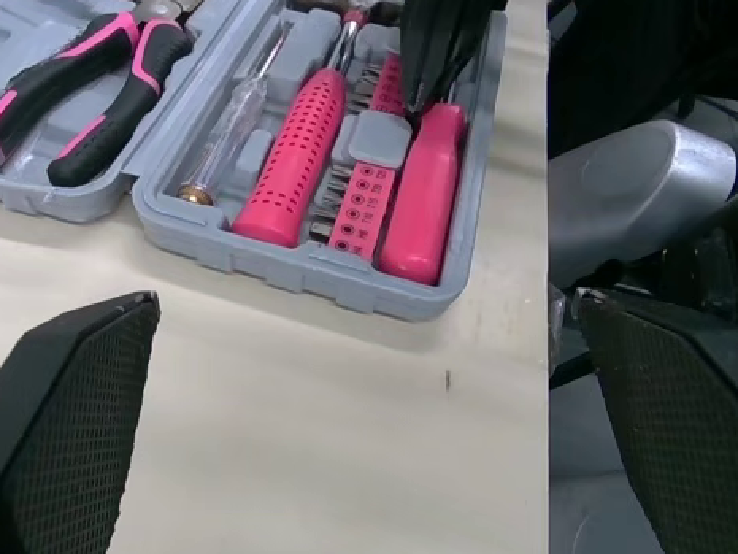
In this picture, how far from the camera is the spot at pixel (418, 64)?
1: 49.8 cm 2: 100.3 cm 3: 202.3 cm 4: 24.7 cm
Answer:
4: 24.7 cm
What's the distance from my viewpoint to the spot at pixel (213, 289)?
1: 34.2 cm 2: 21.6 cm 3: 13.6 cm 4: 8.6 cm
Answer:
2: 21.6 cm
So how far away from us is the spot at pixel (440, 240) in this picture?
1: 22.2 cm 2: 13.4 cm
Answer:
1: 22.2 cm
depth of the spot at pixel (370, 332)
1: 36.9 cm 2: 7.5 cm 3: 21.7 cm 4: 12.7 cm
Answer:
3: 21.7 cm
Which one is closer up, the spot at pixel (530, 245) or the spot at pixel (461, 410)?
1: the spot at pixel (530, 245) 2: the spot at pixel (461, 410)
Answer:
2: the spot at pixel (461, 410)
